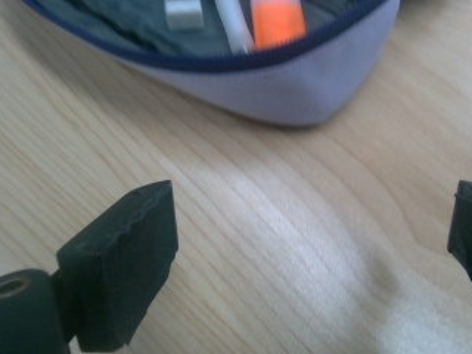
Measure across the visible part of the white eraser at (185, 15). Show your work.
Actual size ≈ 1.7 cm
Endpoints: (167, 15), (202, 15)
Size in the image = 202 − 167 = 35 px
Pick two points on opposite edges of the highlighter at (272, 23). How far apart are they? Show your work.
Actual size ≈ 2.3 cm
Endpoints: (254, 25), (303, 20)
Size in the image = √((303 − 254)² + (25 − 20)²) = 49 px
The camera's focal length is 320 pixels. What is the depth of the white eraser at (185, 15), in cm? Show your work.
Depth = focal length × actual size / size in the image = 320 × 1.7 / 35 = 15.5 cm
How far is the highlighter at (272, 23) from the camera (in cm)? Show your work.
Depth = focal length × actual size / size in the image = 320 × 2.3 / 49 = 15.0 cm
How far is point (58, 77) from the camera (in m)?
0.153
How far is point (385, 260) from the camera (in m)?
0.124
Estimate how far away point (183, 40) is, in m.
0.157
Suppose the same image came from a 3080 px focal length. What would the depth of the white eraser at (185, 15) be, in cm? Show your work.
Depth = focal length × actual size / size in the image = 3080 × 1.7 / 35 = 149.6 cm
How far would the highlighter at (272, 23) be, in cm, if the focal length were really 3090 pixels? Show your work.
Depth = focal length × actual size / size in the image = 3090 × 2.3 / 49 = 145.0 cm
